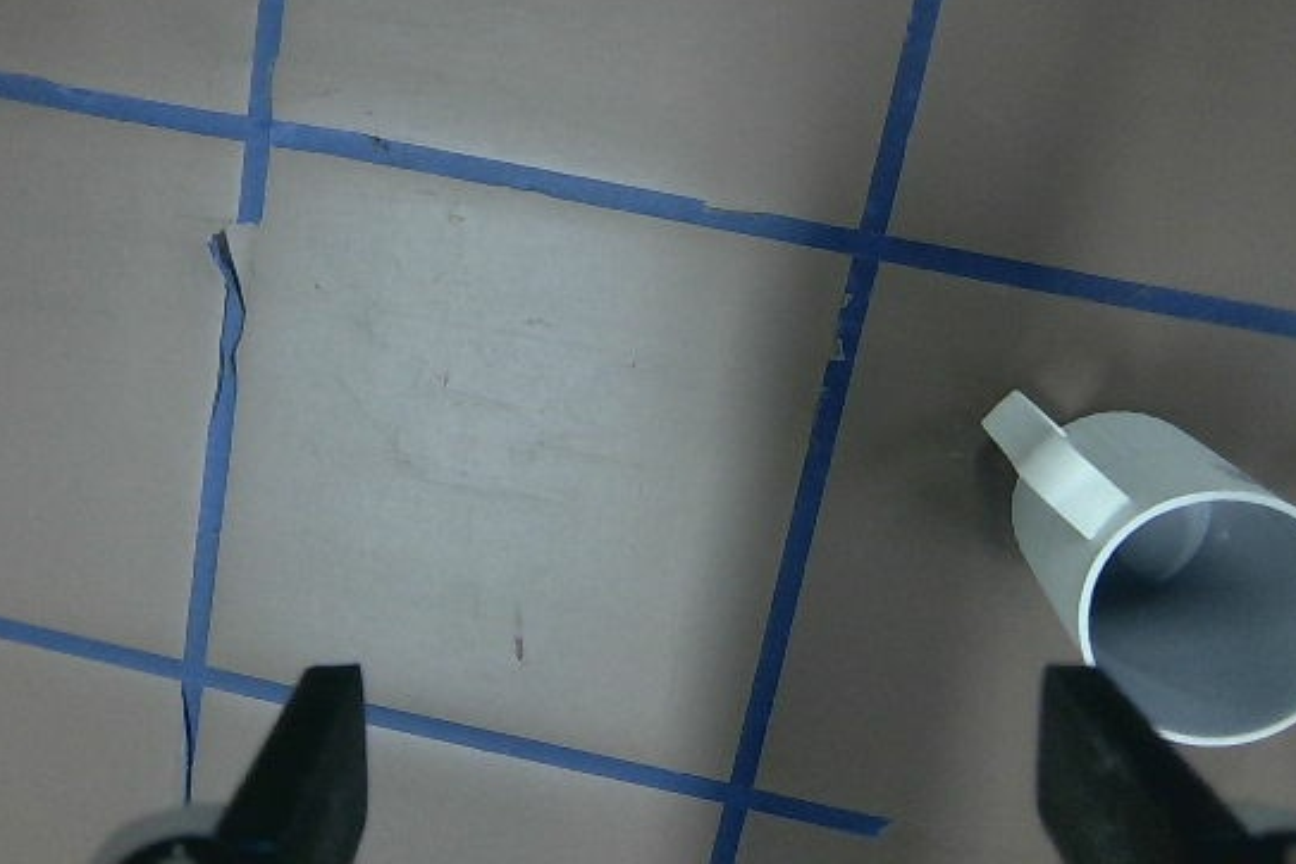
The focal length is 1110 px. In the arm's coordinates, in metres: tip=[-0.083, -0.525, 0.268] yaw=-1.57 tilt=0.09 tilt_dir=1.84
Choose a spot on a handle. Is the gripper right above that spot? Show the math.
Handle: pixel (1065, 480)
Where the gripper would land: (709, 344)
Gap right in the picture ≈ 0.112 m
Gap up in the picture ≈ -0.029 m
Picture right, in the arm's axes = (cos(yaw), sin(yaw)) = (cos(-1.57), sin(-1.57)) = (0.001, -1.000)
Picture up, in the arm's axes = (-sin(yaw), cos(yaw)) = (1.000, 0.001)
Move = gap right * picture right + gap up * picture up = 0.112 * (0.001, -1.000) + (-0.029) * (1.000, 0.001) = (-0.029, -0.112) m
New position = tip + move = (-0.083, -0.525) + (-0.029, -0.112) = (-0.112, -0.637) m
Length of the move = sqrt((-0.029)^2 + (-0.112)^2) = 0.116 m
Lined up (within 0.02 m)? 0.116 >= 0.02, so no
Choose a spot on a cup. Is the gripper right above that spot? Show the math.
Cup: pixel (1192, 583)
Where the gripper would land: (709, 344)
Gap right in the picture ≈ 0.181 m
Gap up in the picture ≈ -0.090 m
Picture right, in the arm's axes = (cos(yaw), sin(yaw)) = (cos(-1.57), sin(-1.57)) = (0.001, -1.000)
Picture up, in the arm's axes = (-sin(yaw), cos(yaw)) = (1.000, 0.001)
Move = gap right * picture right + gap up * picture up = 0.181 * (0.001, -1.000) + (-0.090) * (1.000, 0.001) = (-0.090, -0.181) m
New position = tip + move = (-0.083, -0.525) + (-0.090, -0.181) = (-0.173, -0.706) m
Length of the move = sqrt((-0.090)^2 + (-0.181)^2) = 0.202 m
Lined up (within 0.02 m)? 0.202 >= 0.02, so no
